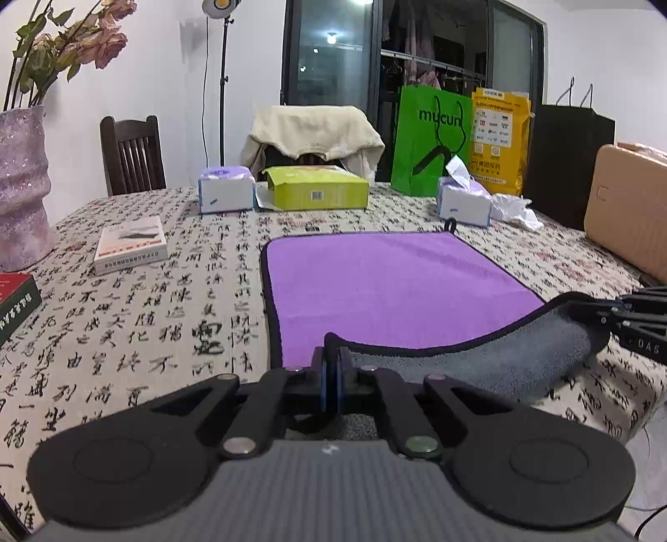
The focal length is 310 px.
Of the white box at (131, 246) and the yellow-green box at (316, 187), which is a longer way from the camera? The yellow-green box
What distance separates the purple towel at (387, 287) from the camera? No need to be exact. About 12in
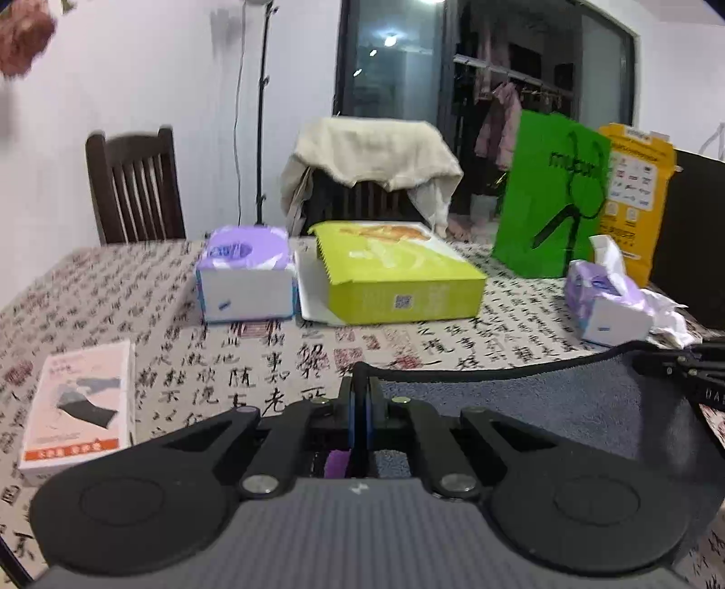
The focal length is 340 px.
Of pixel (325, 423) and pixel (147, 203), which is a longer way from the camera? Pixel (147, 203)
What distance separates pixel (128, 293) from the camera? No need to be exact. About 15in
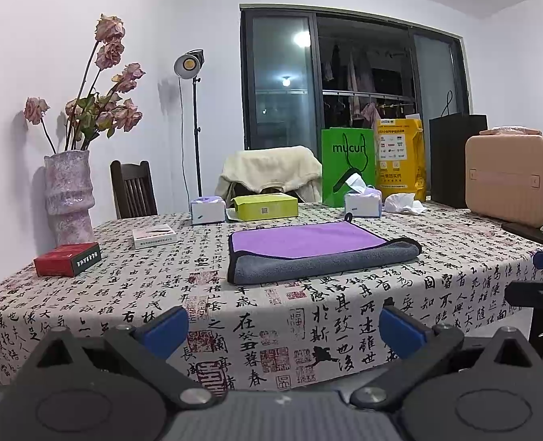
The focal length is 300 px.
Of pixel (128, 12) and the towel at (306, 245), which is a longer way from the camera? Pixel (128, 12)
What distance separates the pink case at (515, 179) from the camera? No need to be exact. About 22in
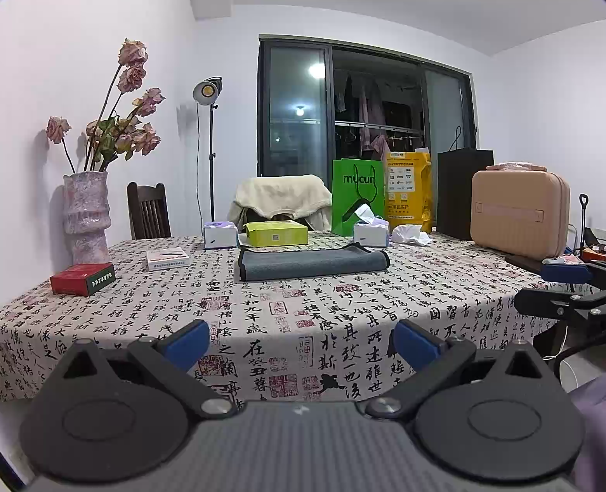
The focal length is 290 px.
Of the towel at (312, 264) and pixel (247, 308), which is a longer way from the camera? The towel at (312, 264)
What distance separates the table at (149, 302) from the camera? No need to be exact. About 16in
